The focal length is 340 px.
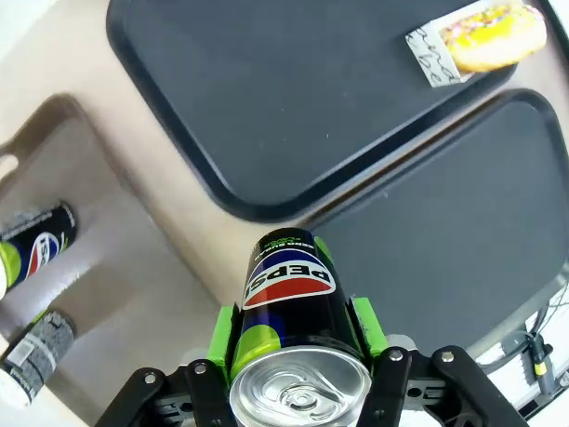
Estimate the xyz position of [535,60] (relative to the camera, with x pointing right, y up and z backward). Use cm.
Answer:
(26.5, 16.2, -25.9)

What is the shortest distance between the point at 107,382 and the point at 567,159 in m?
0.603

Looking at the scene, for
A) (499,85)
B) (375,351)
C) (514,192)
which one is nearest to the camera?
(375,351)

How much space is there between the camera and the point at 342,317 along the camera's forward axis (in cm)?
11.9

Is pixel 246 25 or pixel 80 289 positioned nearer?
pixel 246 25

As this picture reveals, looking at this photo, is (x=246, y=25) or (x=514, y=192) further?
(x=514, y=192)

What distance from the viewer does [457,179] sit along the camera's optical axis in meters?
0.288

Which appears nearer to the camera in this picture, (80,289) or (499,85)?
(499,85)

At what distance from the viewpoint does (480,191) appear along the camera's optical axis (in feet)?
0.958

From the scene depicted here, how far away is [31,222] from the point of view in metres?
0.212

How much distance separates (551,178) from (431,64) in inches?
7.95

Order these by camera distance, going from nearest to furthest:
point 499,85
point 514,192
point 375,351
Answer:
point 375,351 < point 499,85 < point 514,192

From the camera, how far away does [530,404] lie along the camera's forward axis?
0.618 m

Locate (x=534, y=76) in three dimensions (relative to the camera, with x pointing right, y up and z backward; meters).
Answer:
(0.262, 0.144, -0.263)

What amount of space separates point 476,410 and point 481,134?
10.94 inches

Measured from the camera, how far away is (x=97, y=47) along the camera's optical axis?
0.242 meters

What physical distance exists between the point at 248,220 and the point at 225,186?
0.035 m

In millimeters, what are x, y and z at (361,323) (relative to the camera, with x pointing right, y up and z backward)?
(29, -42, -121)

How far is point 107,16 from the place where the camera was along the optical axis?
0.750 feet

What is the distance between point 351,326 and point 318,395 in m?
0.030

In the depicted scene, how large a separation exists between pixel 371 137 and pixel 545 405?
90.1 centimetres

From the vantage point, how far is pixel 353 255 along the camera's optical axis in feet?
0.991

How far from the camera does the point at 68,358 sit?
12.72 inches
